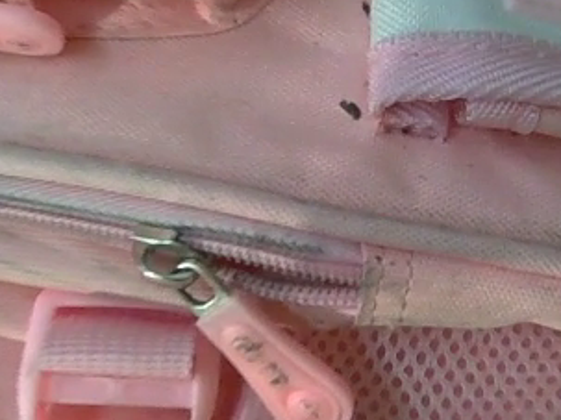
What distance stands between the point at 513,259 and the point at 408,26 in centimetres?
4.3

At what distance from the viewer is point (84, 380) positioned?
0.120 meters

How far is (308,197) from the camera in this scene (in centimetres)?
11.7

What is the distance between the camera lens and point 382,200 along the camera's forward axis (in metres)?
0.118

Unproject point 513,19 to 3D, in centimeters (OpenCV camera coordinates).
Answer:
(4.0, -3.3, 12.5)

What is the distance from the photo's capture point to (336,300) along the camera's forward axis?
118mm

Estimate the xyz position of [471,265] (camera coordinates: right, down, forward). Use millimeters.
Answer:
(31, 9, 118)

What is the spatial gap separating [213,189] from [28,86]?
0.120 feet

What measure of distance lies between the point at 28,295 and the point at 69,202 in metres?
0.024

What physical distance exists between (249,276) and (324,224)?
15 mm

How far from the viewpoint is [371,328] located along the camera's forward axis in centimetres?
13.1

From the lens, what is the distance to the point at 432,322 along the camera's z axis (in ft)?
0.401

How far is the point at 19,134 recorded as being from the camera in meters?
0.118

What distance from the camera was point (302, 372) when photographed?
116 millimetres

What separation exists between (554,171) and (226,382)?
66 mm

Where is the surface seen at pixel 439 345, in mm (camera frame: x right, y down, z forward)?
(28, 24, 129)

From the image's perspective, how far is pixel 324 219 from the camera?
115 mm

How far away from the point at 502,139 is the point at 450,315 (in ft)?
0.102
